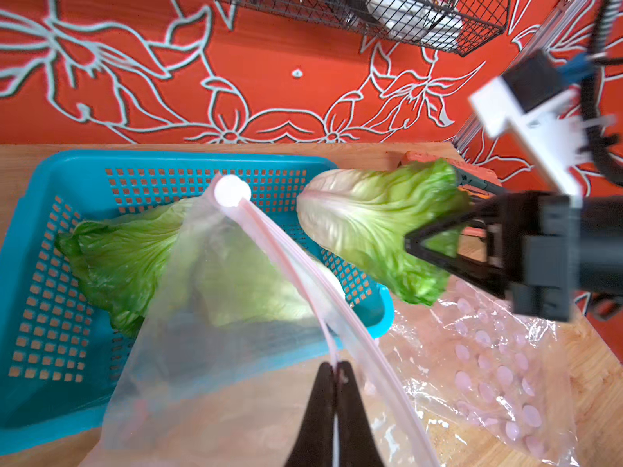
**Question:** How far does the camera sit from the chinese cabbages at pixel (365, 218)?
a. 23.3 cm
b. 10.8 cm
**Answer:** a

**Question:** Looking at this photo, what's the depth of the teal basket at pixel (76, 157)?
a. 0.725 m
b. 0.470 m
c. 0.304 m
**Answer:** c

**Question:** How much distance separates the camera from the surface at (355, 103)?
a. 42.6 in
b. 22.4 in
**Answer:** b

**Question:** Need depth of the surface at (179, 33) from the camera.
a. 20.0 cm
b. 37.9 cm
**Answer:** b

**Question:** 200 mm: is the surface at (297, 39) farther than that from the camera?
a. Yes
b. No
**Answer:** a

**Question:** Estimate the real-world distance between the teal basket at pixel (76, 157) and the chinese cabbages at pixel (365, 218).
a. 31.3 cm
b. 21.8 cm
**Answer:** a

